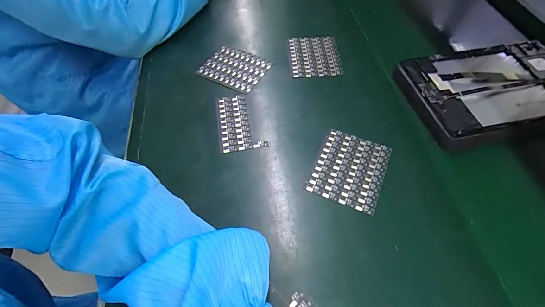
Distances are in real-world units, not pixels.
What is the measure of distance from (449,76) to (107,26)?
0.523m

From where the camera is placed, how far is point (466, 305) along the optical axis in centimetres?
27.2

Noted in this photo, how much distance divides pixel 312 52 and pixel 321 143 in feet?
0.637

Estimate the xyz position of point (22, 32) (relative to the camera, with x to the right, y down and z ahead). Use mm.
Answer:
(-485, -235, 552)

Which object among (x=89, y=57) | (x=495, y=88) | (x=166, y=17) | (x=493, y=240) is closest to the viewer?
(x=493, y=240)

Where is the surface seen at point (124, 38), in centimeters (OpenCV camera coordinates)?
(-23.9, -18.6, 46.1)

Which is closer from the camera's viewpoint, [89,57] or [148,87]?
[148,87]

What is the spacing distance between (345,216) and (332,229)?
0.022 m

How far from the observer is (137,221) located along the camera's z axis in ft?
0.817

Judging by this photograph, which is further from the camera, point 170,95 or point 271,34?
point 271,34

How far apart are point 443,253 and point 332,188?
13.1 cm

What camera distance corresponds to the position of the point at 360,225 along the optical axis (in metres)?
0.313

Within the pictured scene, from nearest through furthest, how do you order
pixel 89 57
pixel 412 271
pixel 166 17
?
pixel 412 271 → pixel 166 17 → pixel 89 57

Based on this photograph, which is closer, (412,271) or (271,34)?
(412,271)

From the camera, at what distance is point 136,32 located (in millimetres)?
454

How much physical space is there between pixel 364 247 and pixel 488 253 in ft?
0.438

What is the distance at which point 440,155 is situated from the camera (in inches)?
14.60

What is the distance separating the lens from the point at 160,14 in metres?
0.498

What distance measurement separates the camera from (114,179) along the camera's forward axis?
27.0cm

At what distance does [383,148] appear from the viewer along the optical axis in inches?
14.34

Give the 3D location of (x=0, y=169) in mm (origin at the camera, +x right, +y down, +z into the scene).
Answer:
(-198, 11, 207)

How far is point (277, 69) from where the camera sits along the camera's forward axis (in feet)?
1.519

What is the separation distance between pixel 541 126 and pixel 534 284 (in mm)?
213
